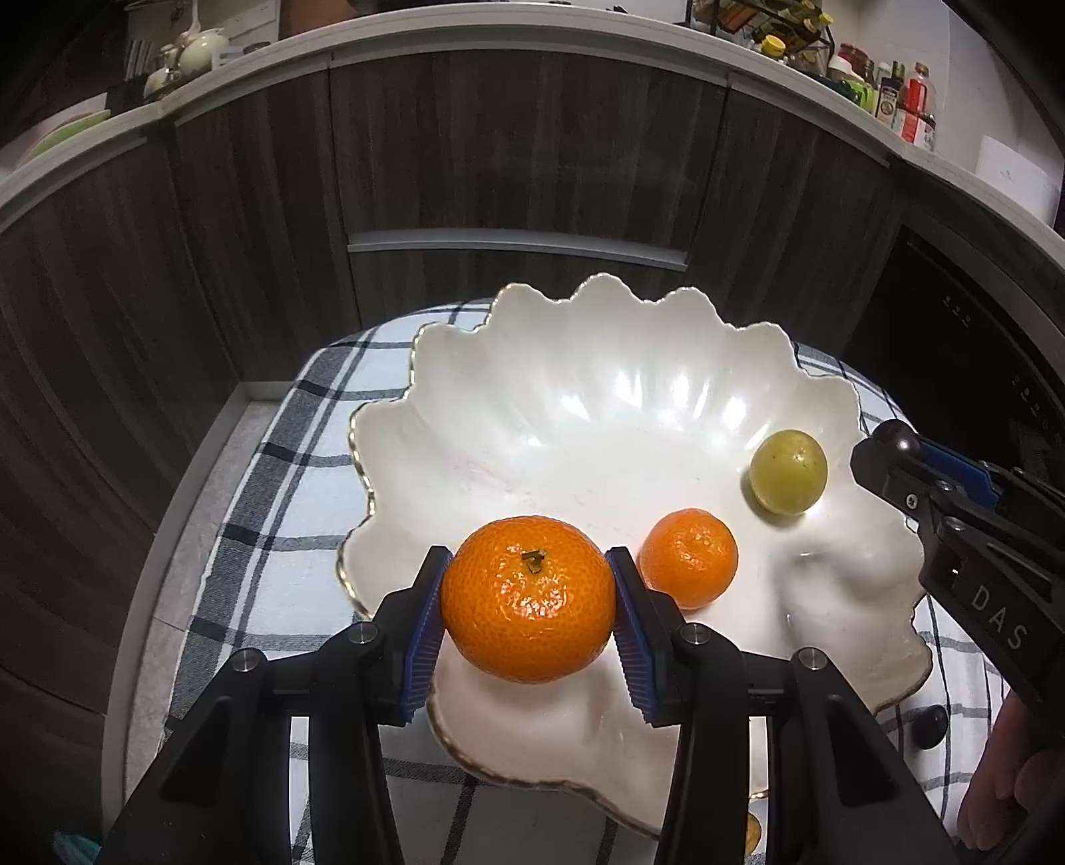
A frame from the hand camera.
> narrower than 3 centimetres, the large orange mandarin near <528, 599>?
Nope
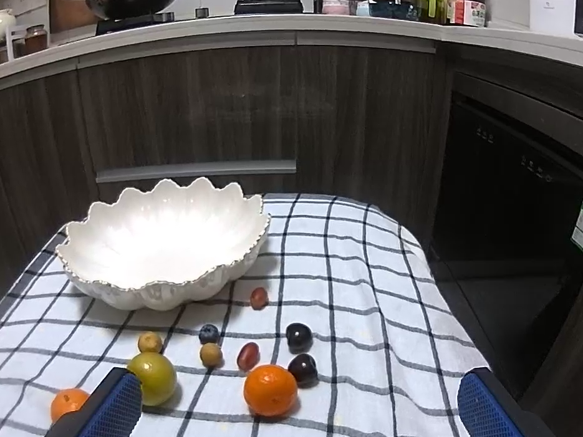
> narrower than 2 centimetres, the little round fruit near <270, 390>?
Nope
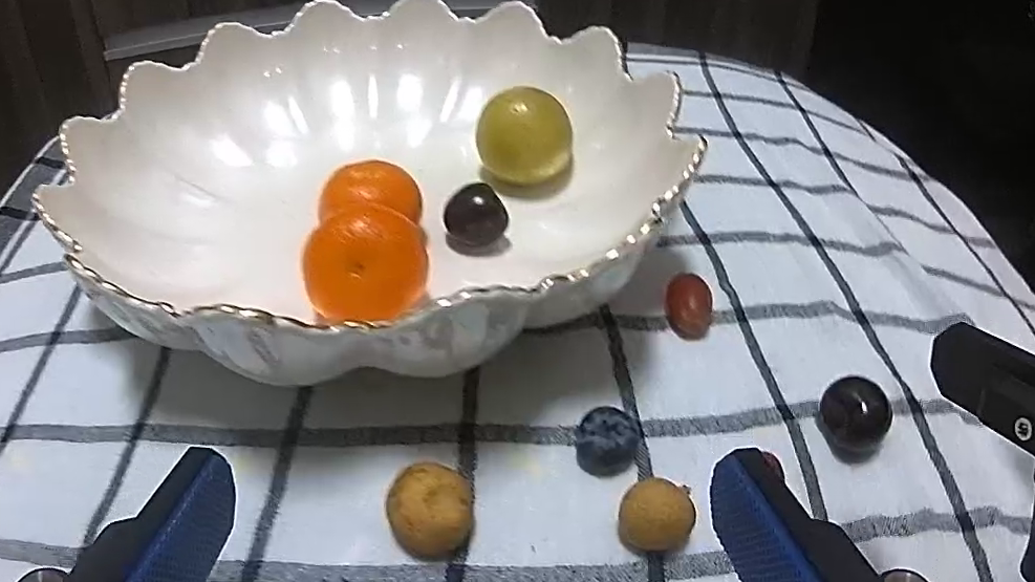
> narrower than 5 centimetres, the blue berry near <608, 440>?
Yep
